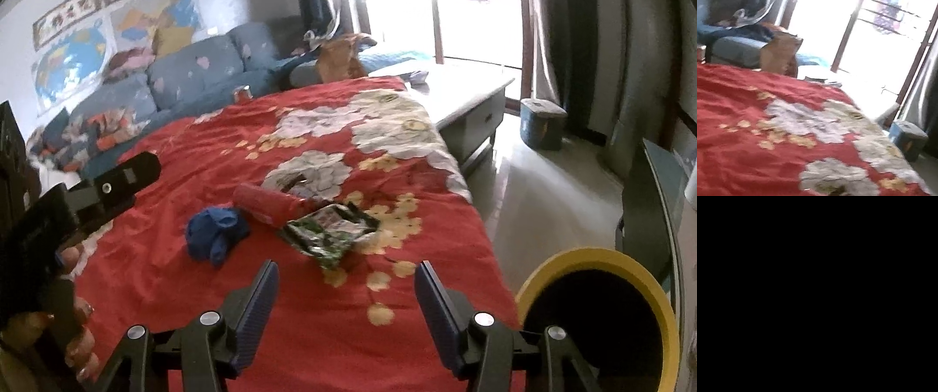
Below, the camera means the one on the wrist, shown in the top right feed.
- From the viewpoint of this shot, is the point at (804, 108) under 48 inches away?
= yes
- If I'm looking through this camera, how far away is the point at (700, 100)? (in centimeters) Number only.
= 37.9
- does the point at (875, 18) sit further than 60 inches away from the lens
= yes
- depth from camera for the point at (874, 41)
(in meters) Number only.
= 2.347
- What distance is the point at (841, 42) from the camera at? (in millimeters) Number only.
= 2411
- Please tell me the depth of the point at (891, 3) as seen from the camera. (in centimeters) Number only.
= 220.9
